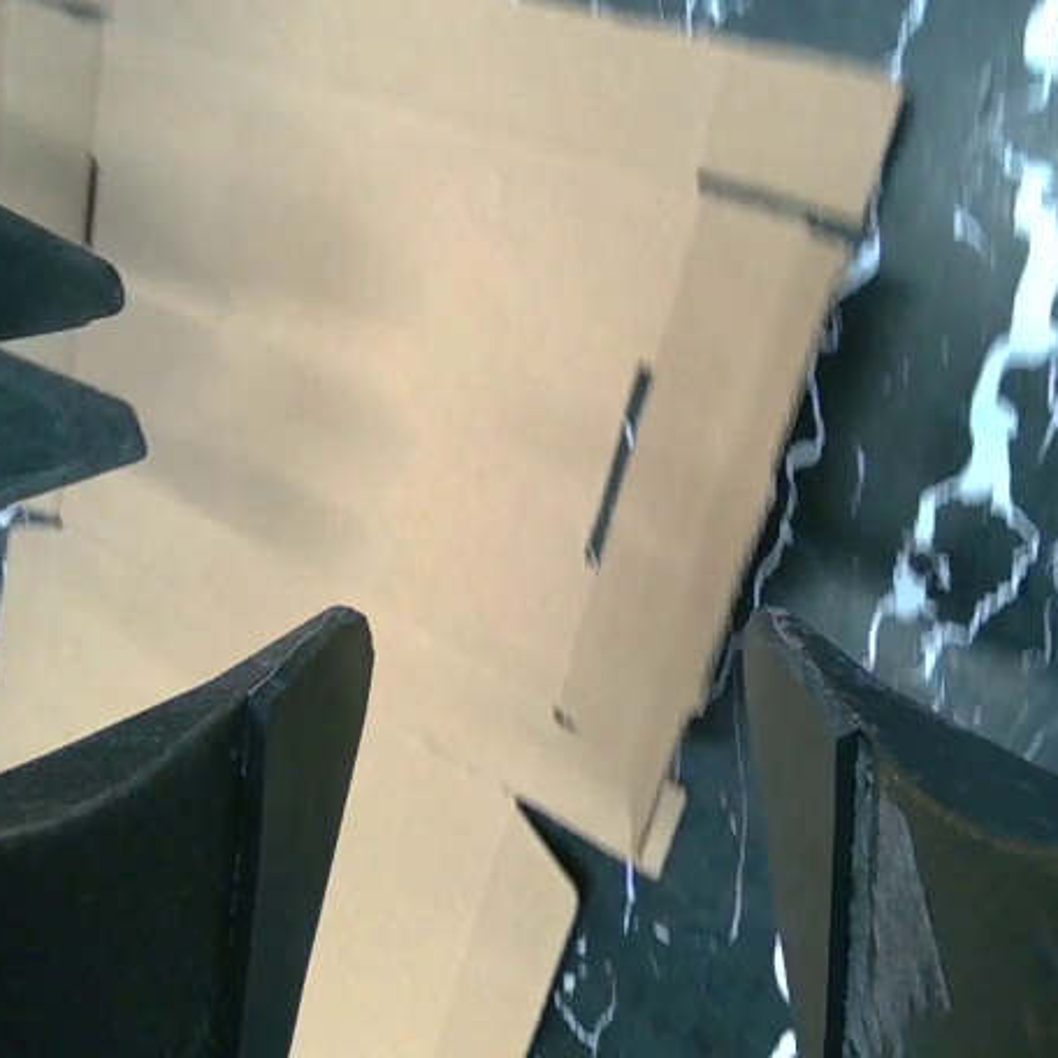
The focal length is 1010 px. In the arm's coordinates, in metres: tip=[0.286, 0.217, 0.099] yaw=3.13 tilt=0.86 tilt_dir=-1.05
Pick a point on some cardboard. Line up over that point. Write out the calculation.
Cardboard: pixel (467, 216)
Spot straight below the gripper: (756, 536)
Offset right in the picture ~ -0.075 m
Offset up in the picture ~ 0.073 m
Picture right, in the arm's axes = (cos(yaw), sin(yaw)) = (cos(3.13), sin(3.13)) = (-1.000, 0.012)
Picture up, in the arm's axes = (-sin(yaw), cos(yaw)) = (-0.012, -1.000)
Move = offset right * picture right + offset up * picture up = -0.075 * (-1.000, 0.012) + 0.073 * (-0.012, -1.000) = (0.074, -0.074) m
Target = tip + move = (0.286, 0.217) + (0.074, -0.074) = (0.360, 0.143) m
Length of the move = sqrt(0.074**2 + (-0.074)**2) = 0.105 m
Already lined up (within 0.02 m)? 0.105 >= 0.02, so no
